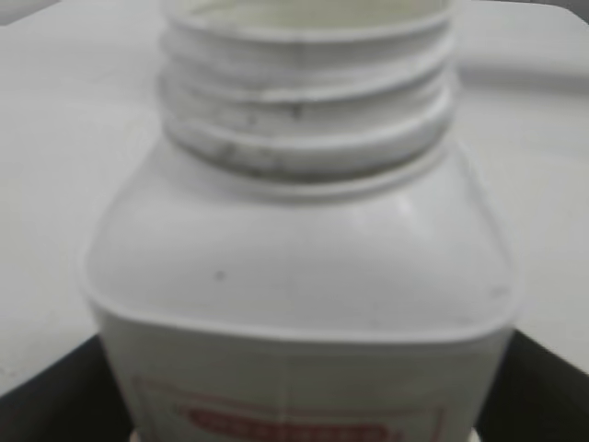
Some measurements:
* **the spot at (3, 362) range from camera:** 0.14m.
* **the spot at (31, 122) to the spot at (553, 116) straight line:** 0.32m.
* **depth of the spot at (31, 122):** 0.27m.
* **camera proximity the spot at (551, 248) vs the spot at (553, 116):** The spot at (551, 248).
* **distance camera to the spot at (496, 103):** 0.30m.
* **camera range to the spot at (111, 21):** 0.43m.
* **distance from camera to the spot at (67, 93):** 0.30m.
